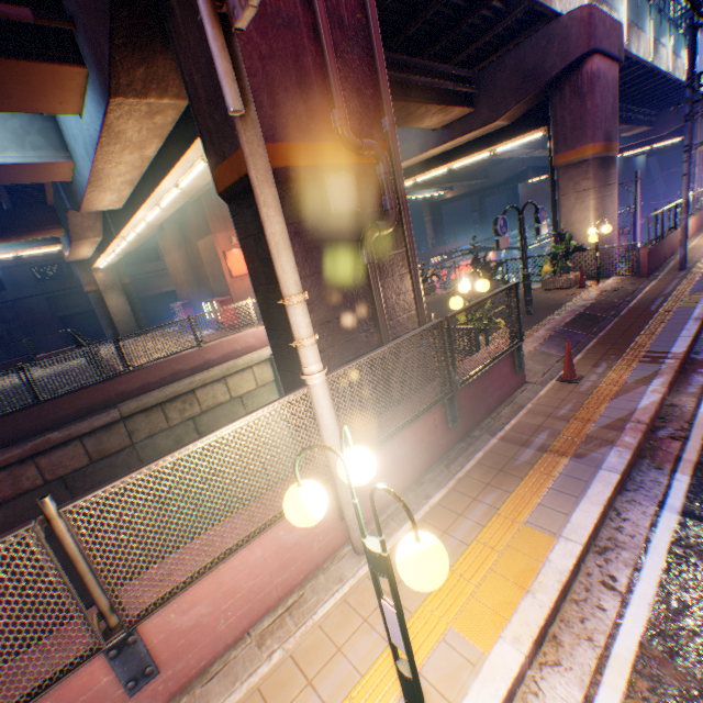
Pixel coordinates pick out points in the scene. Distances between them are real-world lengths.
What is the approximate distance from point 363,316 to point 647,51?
2546cm

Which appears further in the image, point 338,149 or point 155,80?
point 155,80

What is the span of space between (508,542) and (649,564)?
1346 mm

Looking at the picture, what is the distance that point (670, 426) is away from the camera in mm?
5473

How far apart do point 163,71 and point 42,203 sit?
1826cm

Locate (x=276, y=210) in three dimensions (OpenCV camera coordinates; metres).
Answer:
(-0.67, -1.26, 3.14)

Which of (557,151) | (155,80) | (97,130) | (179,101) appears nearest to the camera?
(155,80)

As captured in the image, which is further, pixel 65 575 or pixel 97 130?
pixel 97 130

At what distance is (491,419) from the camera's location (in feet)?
20.8

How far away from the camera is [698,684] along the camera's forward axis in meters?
2.69

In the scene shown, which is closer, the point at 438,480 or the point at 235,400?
the point at 438,480

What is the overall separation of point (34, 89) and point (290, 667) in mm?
10693

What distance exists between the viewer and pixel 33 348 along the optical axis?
24.2 metres

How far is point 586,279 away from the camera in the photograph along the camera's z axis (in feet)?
48.1

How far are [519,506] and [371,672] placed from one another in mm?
2495

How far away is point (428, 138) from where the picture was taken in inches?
664

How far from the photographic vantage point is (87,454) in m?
11.3

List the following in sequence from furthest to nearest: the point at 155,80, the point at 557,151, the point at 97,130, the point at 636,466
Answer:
the point at 557,151, the point at 97,130, the point at 155,80, the point at 636,466

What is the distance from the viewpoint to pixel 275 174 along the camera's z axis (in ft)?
16.5

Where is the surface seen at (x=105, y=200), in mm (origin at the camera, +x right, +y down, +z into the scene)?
(-8845, -5442, 12664)

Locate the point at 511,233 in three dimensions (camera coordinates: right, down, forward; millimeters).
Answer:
(17747, -13112, 39031)

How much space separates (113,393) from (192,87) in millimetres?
10158

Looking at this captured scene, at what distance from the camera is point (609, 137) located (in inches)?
544
